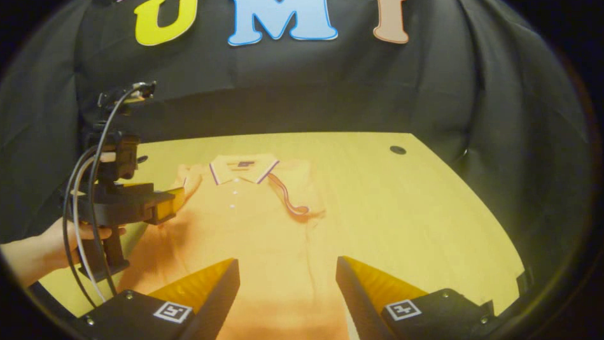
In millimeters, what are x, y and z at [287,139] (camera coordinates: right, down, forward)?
(-47, -116, 665)

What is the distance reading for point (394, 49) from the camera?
0.547 metres

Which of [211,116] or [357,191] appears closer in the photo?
[357,191]

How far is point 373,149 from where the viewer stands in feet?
1.980

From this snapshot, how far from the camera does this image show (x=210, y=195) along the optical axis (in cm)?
40.3

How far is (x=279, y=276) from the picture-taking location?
0.254 m

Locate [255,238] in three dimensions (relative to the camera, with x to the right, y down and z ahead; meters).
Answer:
(-0.076, 0.129, 0.315)

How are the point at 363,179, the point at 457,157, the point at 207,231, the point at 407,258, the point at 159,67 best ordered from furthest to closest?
the point at 457,157 → the point at 159,67 → the point at 363,179 → the point at 207,231 → the point at 407,258

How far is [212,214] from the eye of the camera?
35.3 centimetres

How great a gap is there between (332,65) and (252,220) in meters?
0.579

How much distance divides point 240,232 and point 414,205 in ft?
1.165

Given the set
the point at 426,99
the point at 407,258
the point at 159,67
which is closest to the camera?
the point at 407,258

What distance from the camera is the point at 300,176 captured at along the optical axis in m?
0.457

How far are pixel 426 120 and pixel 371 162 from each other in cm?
41.0

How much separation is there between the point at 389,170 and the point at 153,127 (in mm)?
847

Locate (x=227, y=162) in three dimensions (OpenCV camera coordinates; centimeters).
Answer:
(-19.9, -2.5, 52.2)

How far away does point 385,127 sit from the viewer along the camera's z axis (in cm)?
72.0

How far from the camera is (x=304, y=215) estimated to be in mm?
362

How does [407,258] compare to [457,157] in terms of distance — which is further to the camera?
[457,157]

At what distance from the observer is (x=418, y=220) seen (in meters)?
0.349

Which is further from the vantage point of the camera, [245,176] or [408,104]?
[408,104]

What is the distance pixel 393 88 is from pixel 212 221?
726mm

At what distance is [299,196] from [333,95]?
1.449 ft
